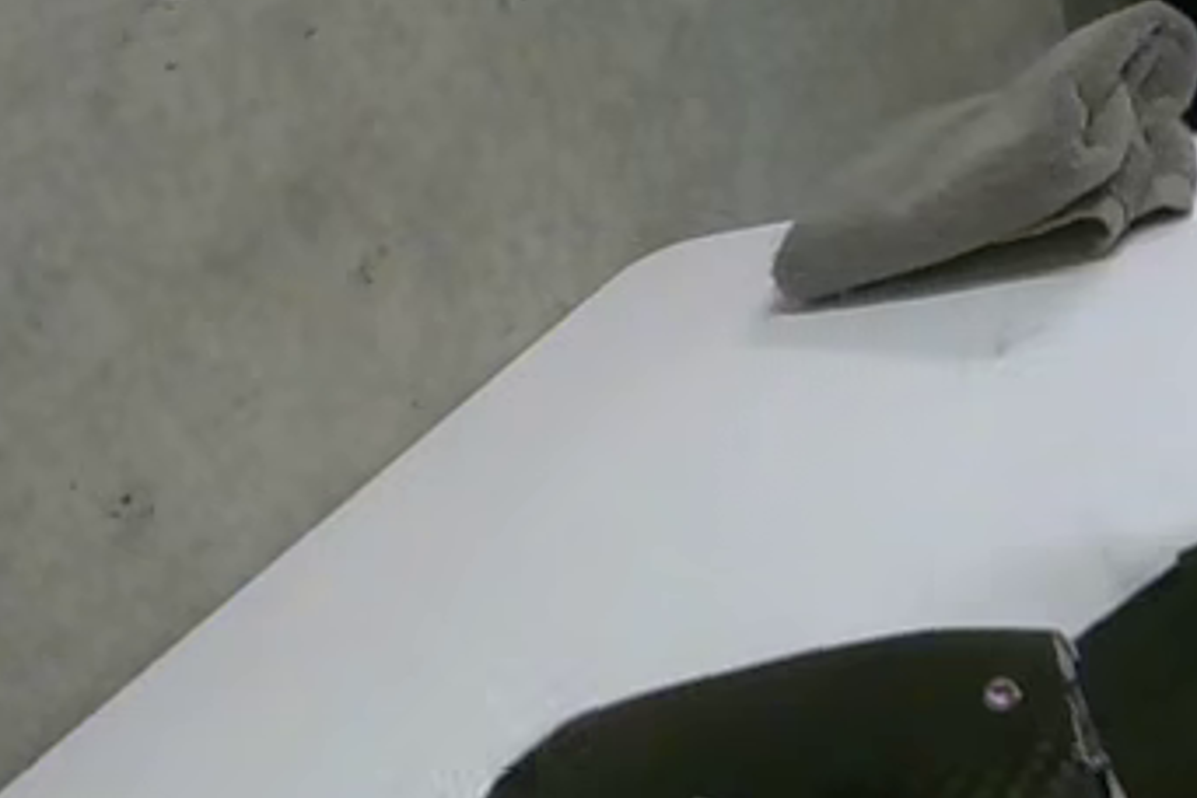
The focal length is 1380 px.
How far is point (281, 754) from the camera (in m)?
0.550
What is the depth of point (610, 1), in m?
1.049
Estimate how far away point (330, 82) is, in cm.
83.5
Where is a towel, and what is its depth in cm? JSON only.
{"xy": [1079, 152], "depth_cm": 64.1}
